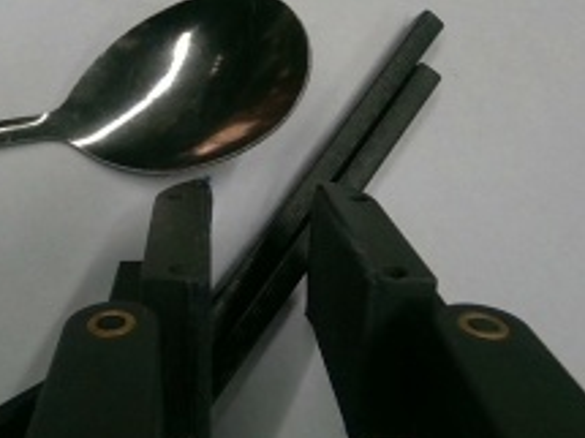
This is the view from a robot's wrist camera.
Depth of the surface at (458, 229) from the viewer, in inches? 5.2 inches, roughly.
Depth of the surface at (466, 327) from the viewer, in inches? 2.8 inches, roughly.
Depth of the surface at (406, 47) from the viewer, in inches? 5.6 inches, roughly.
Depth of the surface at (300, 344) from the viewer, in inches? 4.6 inches, roughly.
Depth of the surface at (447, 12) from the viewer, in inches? 6.0 inches, roughly.
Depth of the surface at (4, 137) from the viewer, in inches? 4.5 inches, roughly.
